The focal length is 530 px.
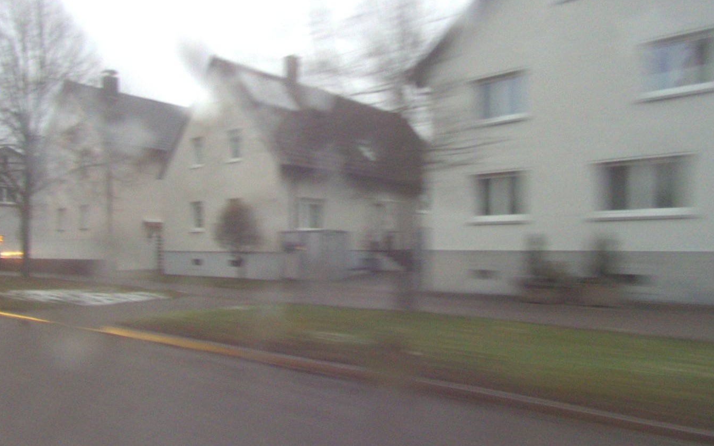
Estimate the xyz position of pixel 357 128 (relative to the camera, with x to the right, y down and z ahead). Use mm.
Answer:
(-26, -1718, 9991)

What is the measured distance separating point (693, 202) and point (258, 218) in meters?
12.7

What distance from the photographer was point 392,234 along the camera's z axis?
26.0 m

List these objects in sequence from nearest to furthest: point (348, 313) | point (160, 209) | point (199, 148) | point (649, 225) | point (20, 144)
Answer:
1. point (348, 313)
2. point (649, 225)
3. point (20, 144)
4. point (199, 148)
5. point (160, 209)

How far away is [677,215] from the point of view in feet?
41.5

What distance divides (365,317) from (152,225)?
75.8 ft

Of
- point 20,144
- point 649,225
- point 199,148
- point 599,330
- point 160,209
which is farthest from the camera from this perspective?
point 160,209

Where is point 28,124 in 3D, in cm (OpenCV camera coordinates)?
(-1302, -380, 1980)

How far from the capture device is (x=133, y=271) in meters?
24.9

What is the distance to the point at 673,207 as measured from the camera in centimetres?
1280

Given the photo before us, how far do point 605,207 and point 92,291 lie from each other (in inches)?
558

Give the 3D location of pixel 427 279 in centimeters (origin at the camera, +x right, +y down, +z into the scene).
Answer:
(247, 196, 1901)

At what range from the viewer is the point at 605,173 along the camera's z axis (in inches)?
536

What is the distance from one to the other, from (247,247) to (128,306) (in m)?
8.58

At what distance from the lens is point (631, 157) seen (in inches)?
525

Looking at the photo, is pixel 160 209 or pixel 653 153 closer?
pixel 653 153

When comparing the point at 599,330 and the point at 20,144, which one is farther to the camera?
the point at 20,144

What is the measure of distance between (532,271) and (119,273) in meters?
19.1

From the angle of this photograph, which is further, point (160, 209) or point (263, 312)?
point (160, 209)

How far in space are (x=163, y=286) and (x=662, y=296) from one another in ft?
47.6

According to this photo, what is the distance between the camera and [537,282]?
1296cm

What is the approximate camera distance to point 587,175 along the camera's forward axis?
13.7 meters

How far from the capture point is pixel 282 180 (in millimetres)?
20484
